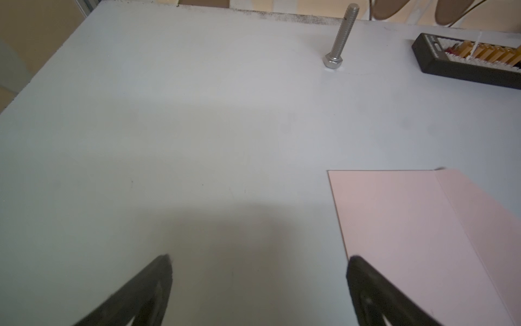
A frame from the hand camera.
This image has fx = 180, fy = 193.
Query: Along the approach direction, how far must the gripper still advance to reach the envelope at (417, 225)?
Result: ~52 millimeters.
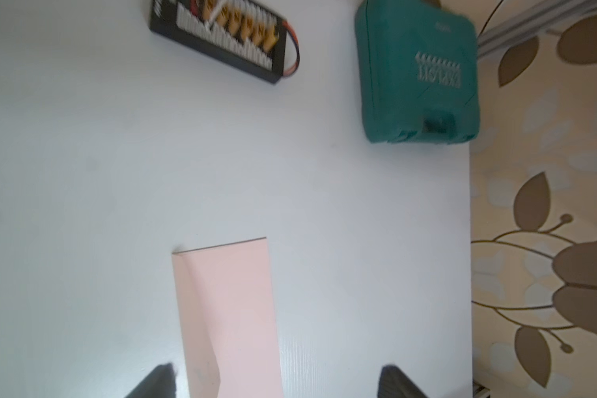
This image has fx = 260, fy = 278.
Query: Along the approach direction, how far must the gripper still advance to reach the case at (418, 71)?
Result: ~369 millimeters.
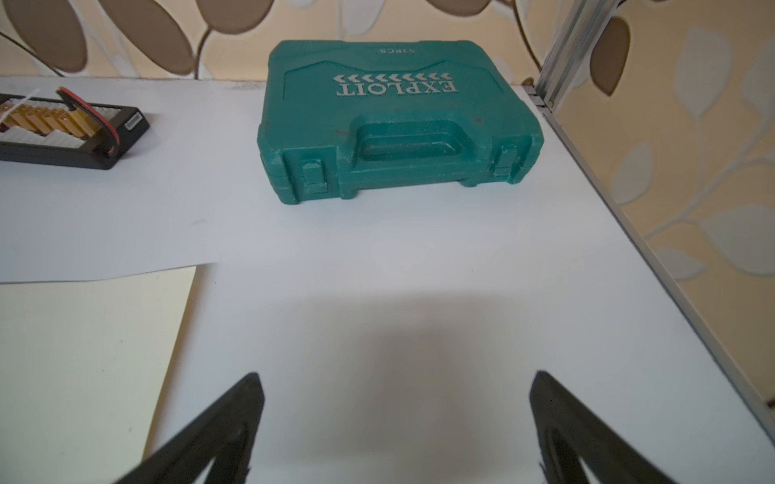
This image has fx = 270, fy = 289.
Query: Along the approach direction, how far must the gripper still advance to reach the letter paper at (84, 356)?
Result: ~49 millimeters.
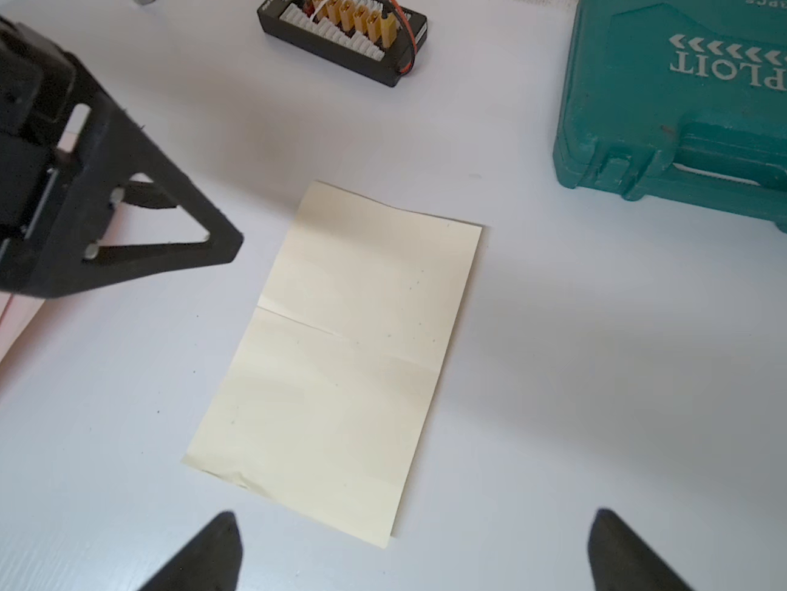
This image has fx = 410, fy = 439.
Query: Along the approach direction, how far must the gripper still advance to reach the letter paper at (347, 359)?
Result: ~178 millimeters.
